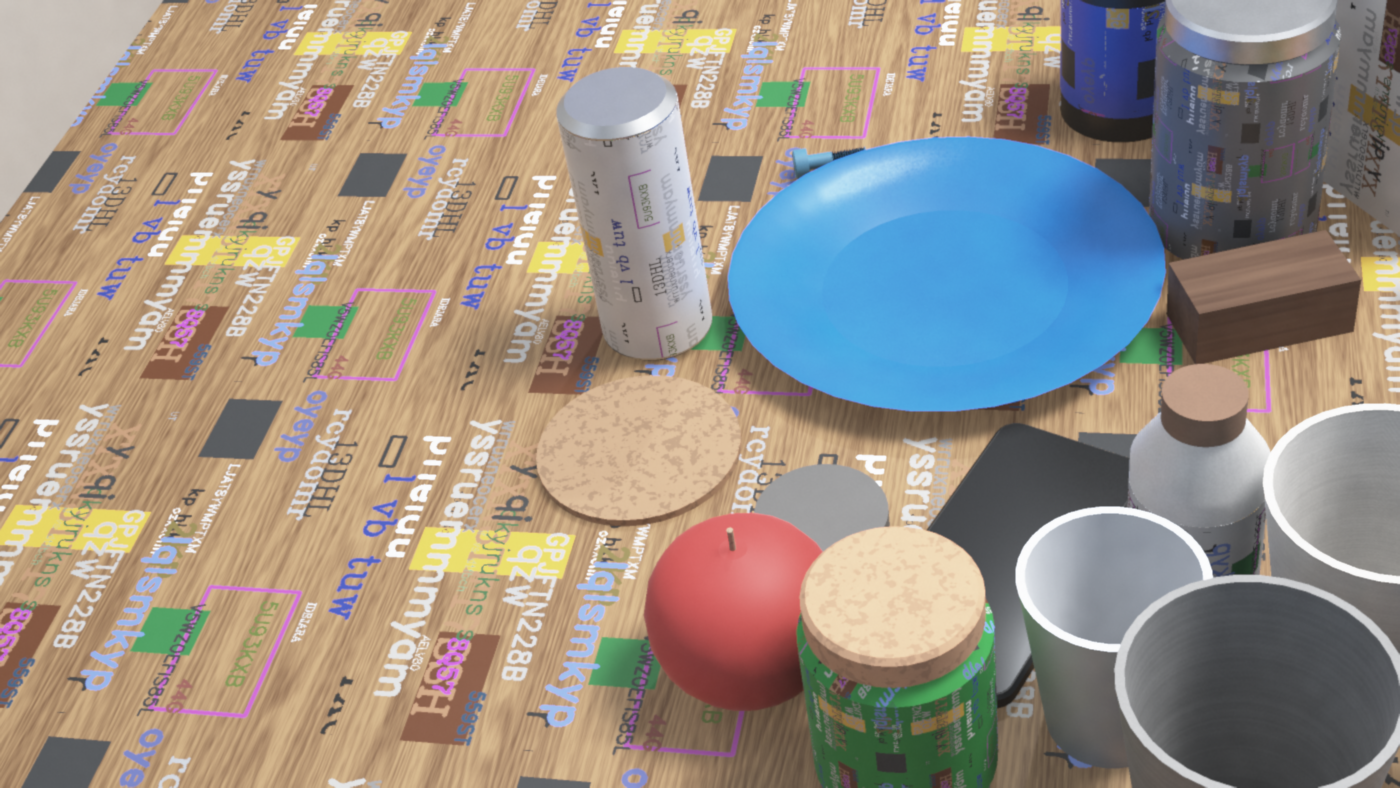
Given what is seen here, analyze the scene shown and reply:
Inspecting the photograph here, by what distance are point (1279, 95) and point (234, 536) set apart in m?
0.495

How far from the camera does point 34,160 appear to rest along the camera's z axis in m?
1.070

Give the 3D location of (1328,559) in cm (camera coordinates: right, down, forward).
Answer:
(20.7, 5.5, 61.8)

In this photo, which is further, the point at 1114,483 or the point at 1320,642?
the point at 1114,483

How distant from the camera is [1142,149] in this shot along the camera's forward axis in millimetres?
957

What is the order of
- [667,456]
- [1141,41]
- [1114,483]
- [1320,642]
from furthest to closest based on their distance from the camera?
1. [1141,41]
2. [667,456]
3. [1114,483]
4. [1320,642]

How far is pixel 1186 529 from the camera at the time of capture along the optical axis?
26.87 inches

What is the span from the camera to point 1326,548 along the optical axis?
27.56 inches

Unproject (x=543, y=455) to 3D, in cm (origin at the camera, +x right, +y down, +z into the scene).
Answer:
(-7.0, 2.8, 83.9)

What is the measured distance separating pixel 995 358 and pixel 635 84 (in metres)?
0.204

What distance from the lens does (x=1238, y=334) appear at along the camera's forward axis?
82.7cm

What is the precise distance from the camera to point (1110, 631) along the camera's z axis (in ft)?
2.305

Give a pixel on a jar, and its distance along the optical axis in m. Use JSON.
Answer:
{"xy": [898, 663], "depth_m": 0.611}

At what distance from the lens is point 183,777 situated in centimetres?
73.6

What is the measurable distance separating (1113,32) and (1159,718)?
414 millimetres

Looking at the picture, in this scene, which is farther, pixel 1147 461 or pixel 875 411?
pixel 875 411

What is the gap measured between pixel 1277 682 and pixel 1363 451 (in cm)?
10.3

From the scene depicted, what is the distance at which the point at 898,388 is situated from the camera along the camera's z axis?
0.829 meters
